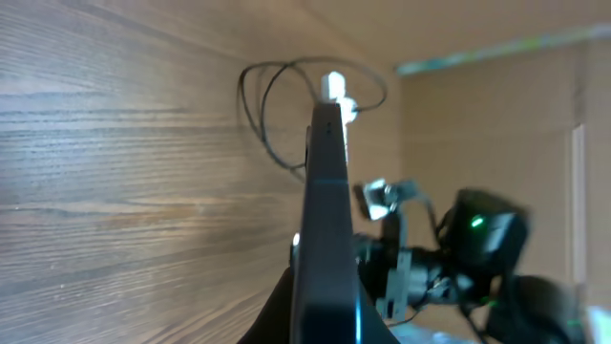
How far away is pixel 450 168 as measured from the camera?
93.2 cm

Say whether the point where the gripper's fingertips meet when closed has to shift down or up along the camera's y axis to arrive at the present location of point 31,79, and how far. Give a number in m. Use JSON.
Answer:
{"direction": "up", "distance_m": 0.122}

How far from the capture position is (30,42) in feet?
0.959

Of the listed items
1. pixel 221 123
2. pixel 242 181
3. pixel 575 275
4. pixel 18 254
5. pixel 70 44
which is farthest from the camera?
pixel 575 275

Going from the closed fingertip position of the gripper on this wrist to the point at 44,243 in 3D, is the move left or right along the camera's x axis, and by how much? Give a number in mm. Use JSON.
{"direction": "left", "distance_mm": 253}

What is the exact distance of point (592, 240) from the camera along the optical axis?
0.737 metres

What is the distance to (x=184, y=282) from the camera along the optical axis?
41.3cm

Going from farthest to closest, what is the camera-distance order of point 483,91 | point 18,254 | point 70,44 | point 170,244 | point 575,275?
point 483,91, point 575,275, point 170,244, point 70,44, point 18,254

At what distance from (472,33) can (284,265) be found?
0.724m

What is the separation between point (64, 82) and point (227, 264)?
1.000 feet

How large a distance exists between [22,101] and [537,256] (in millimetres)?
1046

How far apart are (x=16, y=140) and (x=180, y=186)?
16.9 centimetres

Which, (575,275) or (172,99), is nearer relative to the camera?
(172,99)

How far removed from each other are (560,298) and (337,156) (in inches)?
13.48

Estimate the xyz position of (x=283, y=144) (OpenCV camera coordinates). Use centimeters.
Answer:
(-4.3, -5.1, 56.9)

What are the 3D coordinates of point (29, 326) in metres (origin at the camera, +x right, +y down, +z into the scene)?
(-0.260, 0.144, 0.290)

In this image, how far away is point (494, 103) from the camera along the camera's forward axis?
2.839 feet

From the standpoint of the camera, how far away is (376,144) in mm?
873

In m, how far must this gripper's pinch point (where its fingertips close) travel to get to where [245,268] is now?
0.429

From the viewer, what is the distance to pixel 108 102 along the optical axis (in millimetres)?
343

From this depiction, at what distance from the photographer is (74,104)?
319mm

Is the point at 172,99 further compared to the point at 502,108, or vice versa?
the point at 502,108

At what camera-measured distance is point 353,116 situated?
65.6cm

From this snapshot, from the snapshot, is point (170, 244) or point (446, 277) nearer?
point (446, 277)

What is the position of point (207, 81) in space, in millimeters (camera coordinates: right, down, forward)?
(-141, -130, 444)

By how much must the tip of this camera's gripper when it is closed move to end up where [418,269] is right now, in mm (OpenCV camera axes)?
(112, 62, 210)

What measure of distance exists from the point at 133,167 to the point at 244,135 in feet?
0.588
